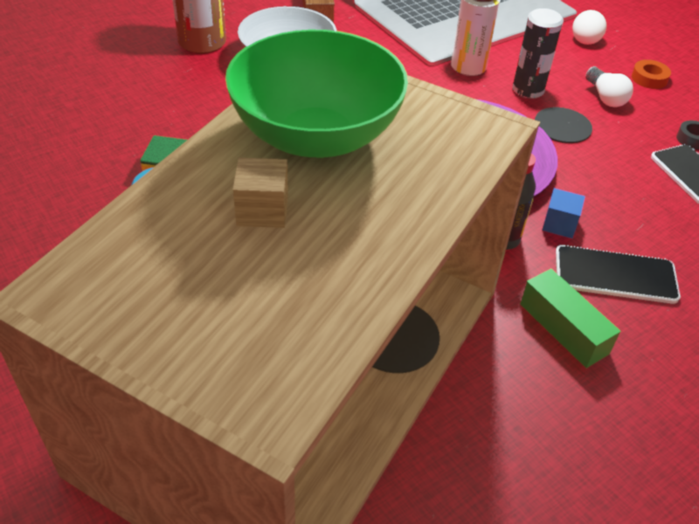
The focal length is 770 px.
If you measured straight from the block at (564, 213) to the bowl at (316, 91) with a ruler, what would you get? 40.6 cm
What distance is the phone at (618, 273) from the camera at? 97.7 cm
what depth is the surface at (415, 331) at 88.8 cm
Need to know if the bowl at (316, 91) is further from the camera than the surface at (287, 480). yes
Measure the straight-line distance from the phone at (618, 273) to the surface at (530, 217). 14.4 cm
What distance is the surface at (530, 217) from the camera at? 105.6 cm
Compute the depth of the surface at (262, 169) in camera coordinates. 63.7 cm
